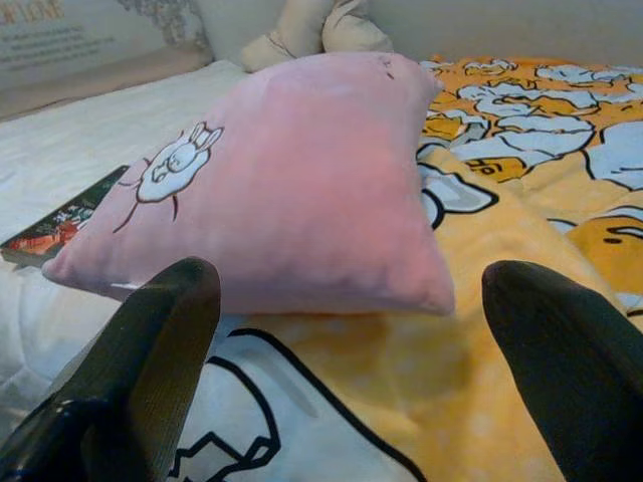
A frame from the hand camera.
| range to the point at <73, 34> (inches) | 43.2 |
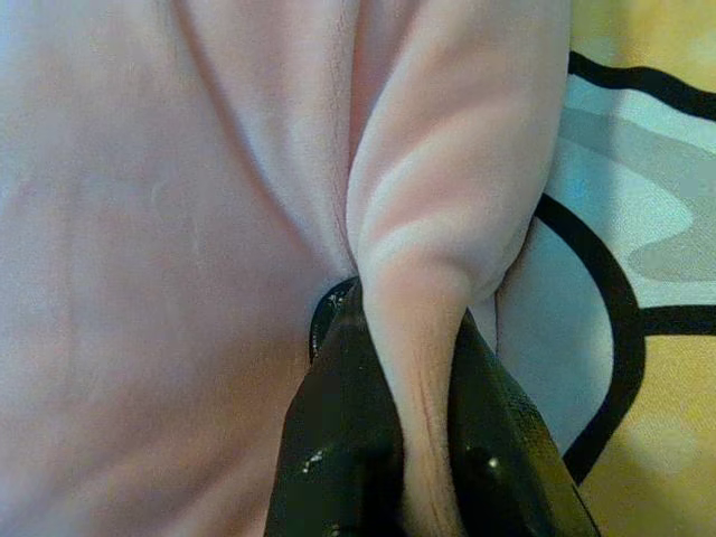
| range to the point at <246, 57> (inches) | 3.4 |
